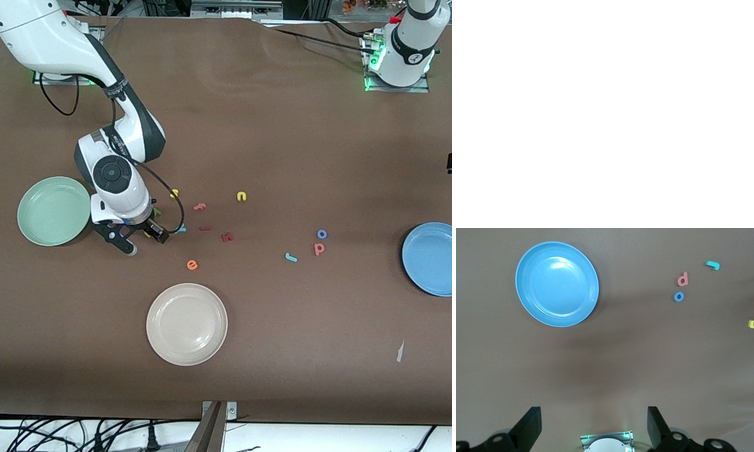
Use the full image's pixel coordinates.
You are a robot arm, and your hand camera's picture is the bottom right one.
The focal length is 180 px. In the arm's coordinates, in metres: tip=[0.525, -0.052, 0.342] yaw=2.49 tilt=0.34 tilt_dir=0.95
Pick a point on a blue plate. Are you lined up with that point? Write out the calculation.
Blue plate: at (557, 284)
Where the gripper would land: (600, 310)
Error right in the image ≈ -0.105 m
Error up in the image ≈ 0.071 m
Image right, in the arm's axes = (cos(yaw), sin(yaw)) = (cos(2.49), sin(2.49)) = (-0.795, 0.606)
Image up, in the arm's axes = (-sin(yaw), cos(yaw)) = (-0.606, -0.795)
Move = error right * image right + error up * image up = -0.105 * (-0.795, 0.606) + 0.071 * (-0.606, -0.795) = (0.040, -0.120) m
Goal = tip + move = (0.525, -0.052) + (0.040, -0.120) = (0.565, -0.172) m
Distance to move = sqrt(0.040^2 + (-0.120)^2) = 0.126 m
Lined up (within 0.02 m)? 0.126 >= 0.02, so no
